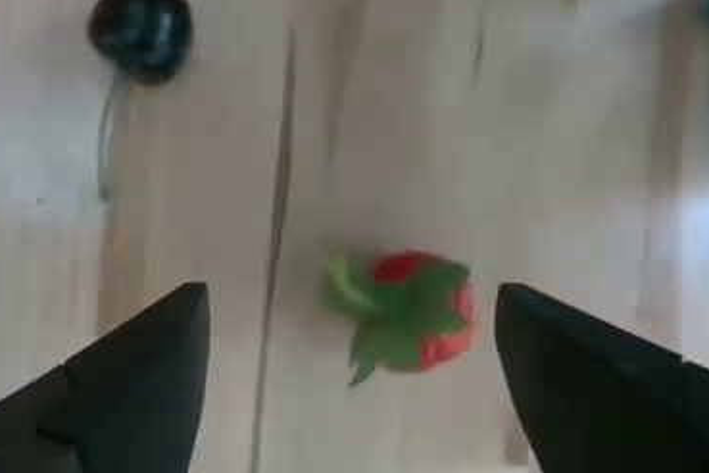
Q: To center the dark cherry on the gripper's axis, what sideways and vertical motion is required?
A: 2 inches to the left, then 2 inches up
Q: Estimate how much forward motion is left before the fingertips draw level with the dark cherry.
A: Approximately 2 inches
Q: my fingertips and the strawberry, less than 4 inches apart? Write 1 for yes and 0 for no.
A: 1
